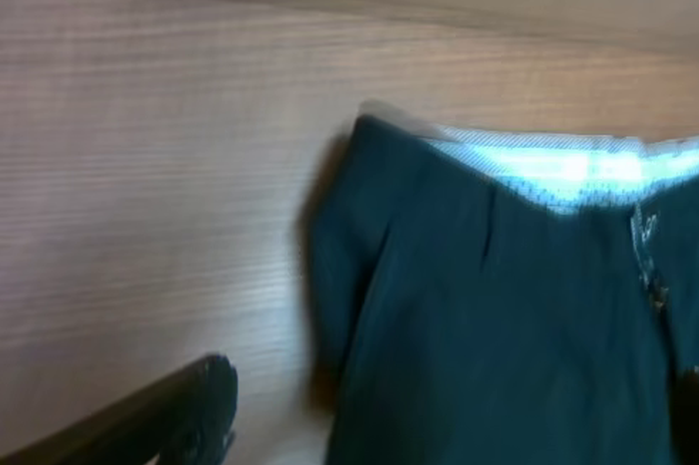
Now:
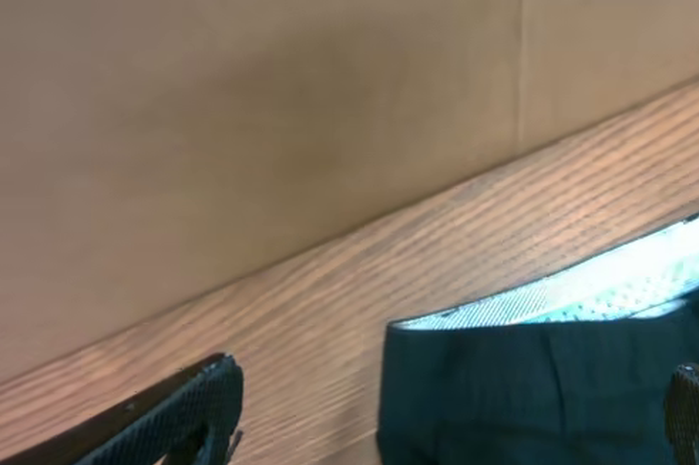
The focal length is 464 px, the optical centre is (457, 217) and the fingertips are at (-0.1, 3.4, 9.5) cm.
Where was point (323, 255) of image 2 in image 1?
[273, 17]
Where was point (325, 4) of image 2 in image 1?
out of view
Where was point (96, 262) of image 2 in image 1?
out of view
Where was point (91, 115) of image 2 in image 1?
out of view
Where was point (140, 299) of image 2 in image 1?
out of view
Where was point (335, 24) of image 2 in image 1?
out of view
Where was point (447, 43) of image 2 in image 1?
out of view
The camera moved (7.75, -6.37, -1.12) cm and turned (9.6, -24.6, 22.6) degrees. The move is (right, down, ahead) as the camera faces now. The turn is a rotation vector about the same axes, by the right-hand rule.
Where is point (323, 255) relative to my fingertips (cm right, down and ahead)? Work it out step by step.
Match in image 1: (273, 17)
Lens distortion: small
Without the rotation = (273, 17) rotated by (-9.6, 24.6, -22.6) degrees = (441, 154)
Disparity in x = 441 - 323 = 118 px
Pixels from centre = 441 - 457 = -16 px
Depth = (focal length * move right - pixels from centre * move ahead) / disparity = (464 * 7.75 - (-16) * (-1.12)) / 118 = (3596 - 17.92) / 118 = 3578.08 / 118 = 30.3 cm
Right of the camera = (x - centre x) * depth / focal length = (323 - 457) * 30.3 / 464 = -8.8 cm
Down from the camera = (y - centre y) * depth / focal length = (255 - 217) * 30.3 / 464 = 2.5 cm
From the fingertips = (right, down, depth) - fingertips = (-8.8, 2.5, 30.3) - (-0.1, 3.4, 9.5) = (-8.7, -0.9, 20.8) cm
Would closing now pinch that exact spot? no
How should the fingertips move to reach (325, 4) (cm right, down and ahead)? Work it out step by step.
Match in image 1: out of view, so can't triangulate
Depth: about 17.3 cm
Right of the camera = (x - centre x) * depth / focal length = (325 - 457) * 17.3 / 464 = -4.9 cm
Down from the camera = (y - centre y) * depth / focal length = (4 - 217) * 17.3 / 464 = -7.9 cm
From the fingertips = (right, down, depth) - fingertips = (-4.9, -7.9, 17.3) - (-0.1, 3.4, 9.5) = (-4.8, -11.3, 7.8) cm
Would closing now pinch that exact spot? no
